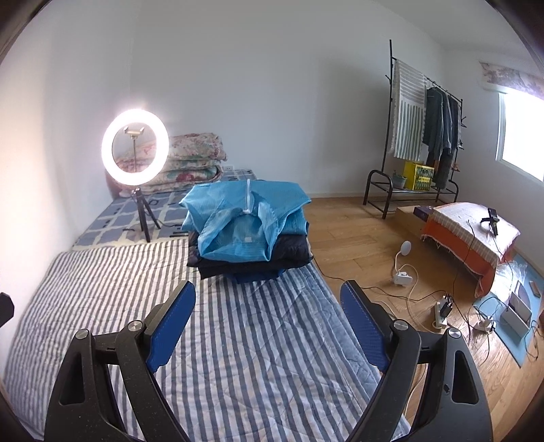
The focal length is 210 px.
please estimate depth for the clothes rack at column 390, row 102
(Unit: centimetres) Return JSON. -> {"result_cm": 142.5}
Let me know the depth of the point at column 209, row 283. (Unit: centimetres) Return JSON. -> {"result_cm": 55.5}
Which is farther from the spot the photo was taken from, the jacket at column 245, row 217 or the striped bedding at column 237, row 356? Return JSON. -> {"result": "jacket"}
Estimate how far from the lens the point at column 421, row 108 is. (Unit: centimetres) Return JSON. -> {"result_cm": 145.1}
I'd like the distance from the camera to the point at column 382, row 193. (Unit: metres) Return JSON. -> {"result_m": 2.168}
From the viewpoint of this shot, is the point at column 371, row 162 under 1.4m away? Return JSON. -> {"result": false}
